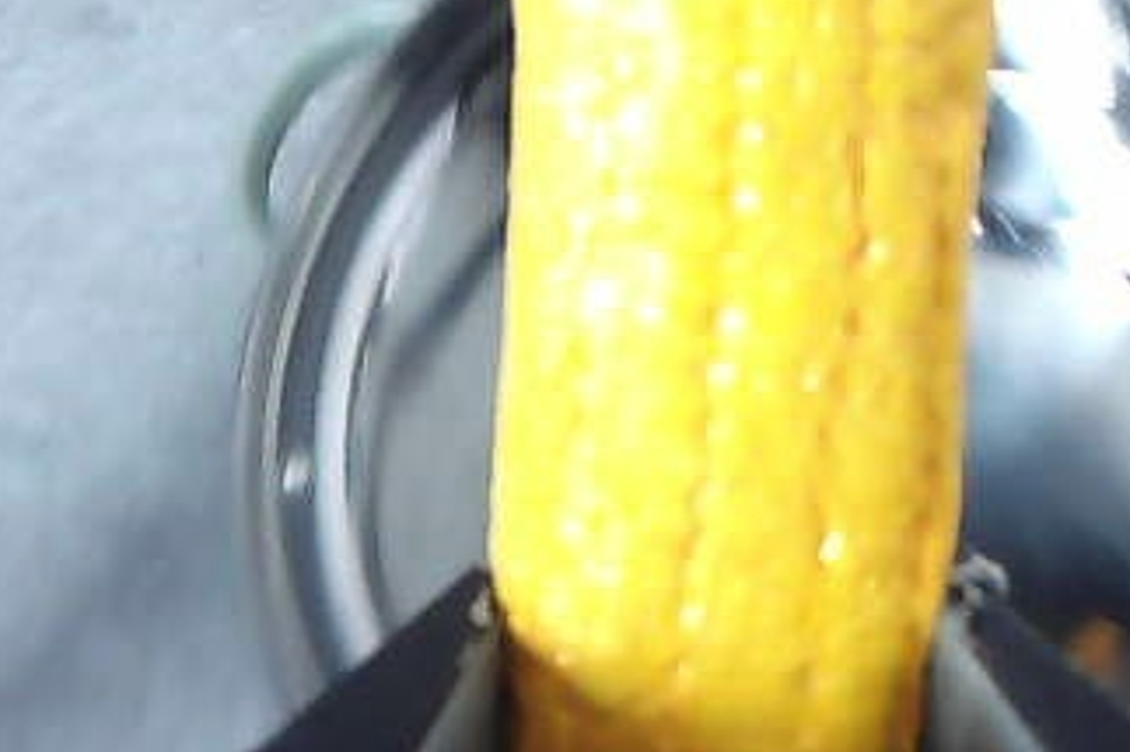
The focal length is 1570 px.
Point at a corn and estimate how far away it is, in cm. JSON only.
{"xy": [739, 169], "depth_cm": 10.8}
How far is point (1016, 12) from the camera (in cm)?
31.3
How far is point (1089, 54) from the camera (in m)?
0.312
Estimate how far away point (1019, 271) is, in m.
0.374
